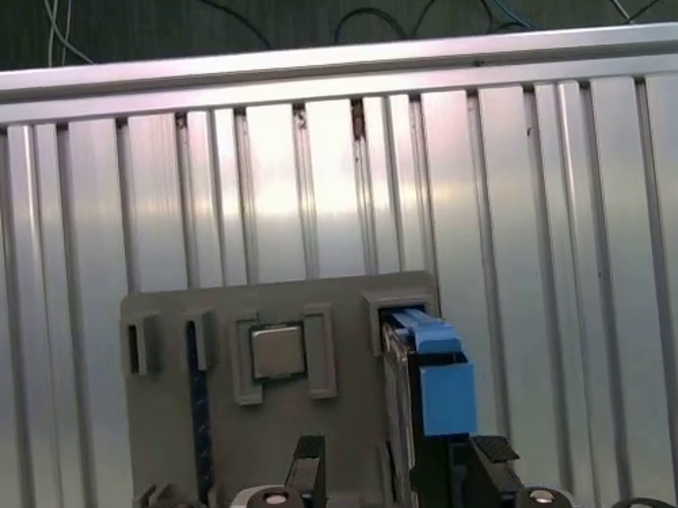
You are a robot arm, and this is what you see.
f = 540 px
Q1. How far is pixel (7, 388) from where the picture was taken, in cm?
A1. About 36.4 centimetres

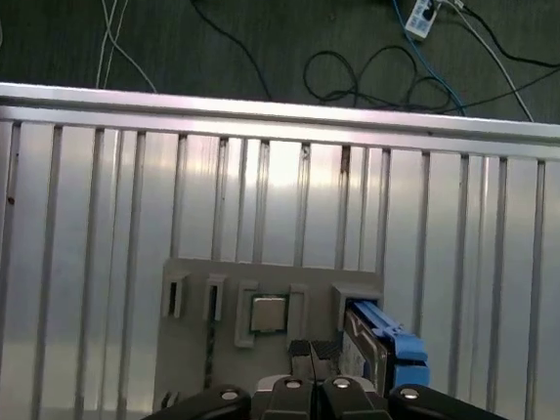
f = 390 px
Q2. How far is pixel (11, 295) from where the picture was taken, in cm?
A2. About 37.0 centimetres

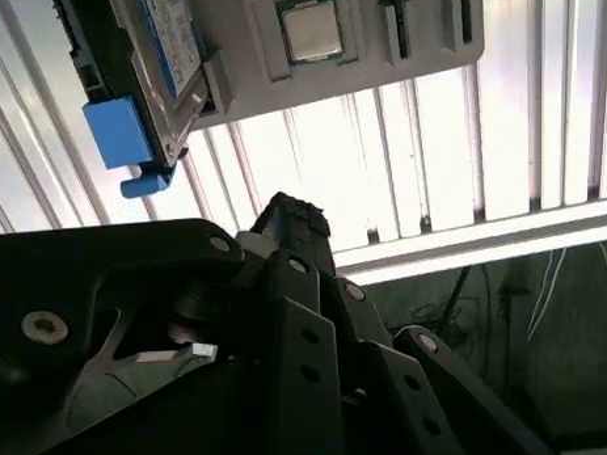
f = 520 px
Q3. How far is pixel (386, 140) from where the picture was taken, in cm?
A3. About 37.5 centimetres

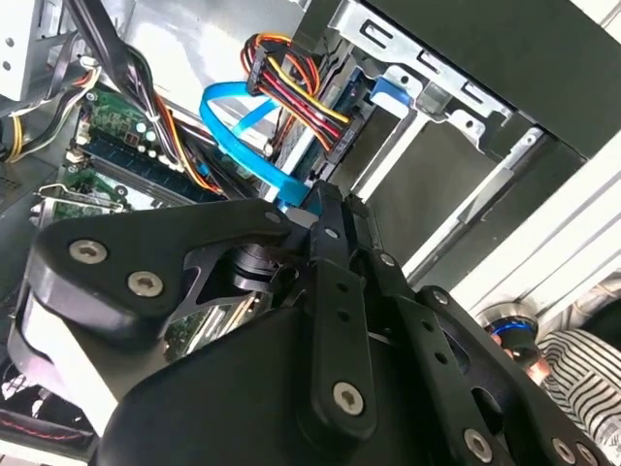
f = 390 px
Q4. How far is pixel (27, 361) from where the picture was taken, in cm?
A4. About 7.4 centimetres

